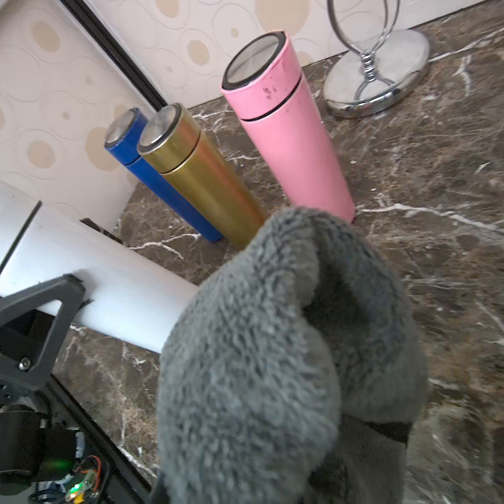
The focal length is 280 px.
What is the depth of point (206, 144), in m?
0.291
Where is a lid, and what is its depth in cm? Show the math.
Position in the image: (171, 133)
Opposite edges: (146, 160), (191, 115)
Apparent size = sqrt((191 - 146)^2 + (160 - 115)^2) = 64 px
Actual size ≈ 6.0 cm
Distance from the camera = focal length * actual size / apparent size = 280 * 6.0 / 64 = 26.2 cm
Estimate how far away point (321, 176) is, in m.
0.290
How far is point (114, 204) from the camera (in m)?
0.793
